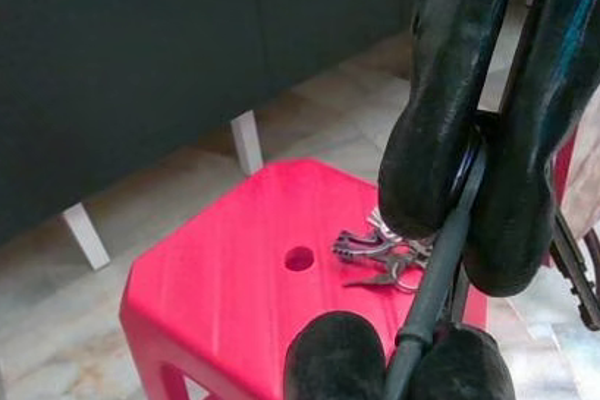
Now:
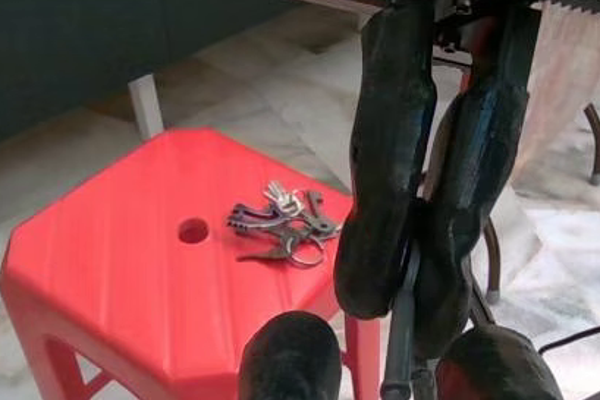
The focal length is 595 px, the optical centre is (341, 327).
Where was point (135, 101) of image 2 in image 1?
[237, 138]
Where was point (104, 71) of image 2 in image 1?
[211, 109]
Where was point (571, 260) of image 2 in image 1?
out of view
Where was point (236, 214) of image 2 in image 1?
[341, 241]
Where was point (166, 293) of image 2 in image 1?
[273, 320]
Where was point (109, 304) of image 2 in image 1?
[219, 330]
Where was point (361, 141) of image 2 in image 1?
moved
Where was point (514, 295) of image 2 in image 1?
out of view
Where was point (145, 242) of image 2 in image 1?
[253, 270]
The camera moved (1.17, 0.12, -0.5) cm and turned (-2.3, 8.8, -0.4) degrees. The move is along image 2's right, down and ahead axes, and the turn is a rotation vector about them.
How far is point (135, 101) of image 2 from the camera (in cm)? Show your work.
Same point in image 1: (237, 138)
Lens distortion: small
Corrected for the turn = (237, 138) rotated by (2.3, -8.8, 0.4) degrees = (139, 102)
Disparity in x = 139 - 135 = 4 px, too small to triangulate
Depth by eye: about 115.3 cm
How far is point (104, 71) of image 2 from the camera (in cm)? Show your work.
Same point in image 1: (211, 109)
Lens distortion: small
Corrected for the turn = (211, 109) rotated by (2.3, -8.8, 0.4) degrees = (110, 69)
Disparity in x = 110 - 104 = 6 px, too small to triangulate
Depth by eye: about 97.3 cm
